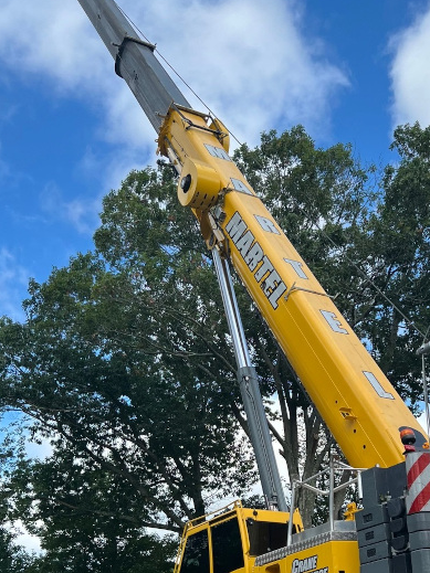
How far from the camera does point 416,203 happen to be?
90.8 ft

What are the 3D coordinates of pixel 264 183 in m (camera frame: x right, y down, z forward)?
(1.48, -3.02, 28.76)

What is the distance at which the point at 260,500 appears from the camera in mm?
10987

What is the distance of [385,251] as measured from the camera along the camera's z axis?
2753cm

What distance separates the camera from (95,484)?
31243 mm

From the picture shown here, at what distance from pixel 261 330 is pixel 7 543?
13.6 metres

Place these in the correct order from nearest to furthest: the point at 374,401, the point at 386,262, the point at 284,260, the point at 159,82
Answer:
the point at 374,401 < the point at 284,260 < the point at 159,82 < the point at 386,262

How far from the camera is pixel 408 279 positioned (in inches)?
1094

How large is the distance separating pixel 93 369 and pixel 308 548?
68.4 ft

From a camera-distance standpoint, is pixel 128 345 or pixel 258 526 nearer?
pixel 258 526

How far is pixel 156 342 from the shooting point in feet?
91.9

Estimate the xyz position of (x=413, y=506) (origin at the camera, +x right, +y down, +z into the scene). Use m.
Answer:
(1.64, 1.81, 7.75)

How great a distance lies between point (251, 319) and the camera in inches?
1083

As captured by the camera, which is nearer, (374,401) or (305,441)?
(374,401)

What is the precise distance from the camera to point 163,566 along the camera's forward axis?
1237 inches

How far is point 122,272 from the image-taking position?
2783cm

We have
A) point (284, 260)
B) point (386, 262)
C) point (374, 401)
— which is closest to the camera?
point (374, 401)

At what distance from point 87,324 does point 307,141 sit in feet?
27.2

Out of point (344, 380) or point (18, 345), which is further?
point (18, 345)

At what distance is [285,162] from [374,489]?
835 inches

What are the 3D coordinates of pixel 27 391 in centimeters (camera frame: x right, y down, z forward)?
(-579, 325, 2965)

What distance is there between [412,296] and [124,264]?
8.59 metres

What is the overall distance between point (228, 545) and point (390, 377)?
18613mm
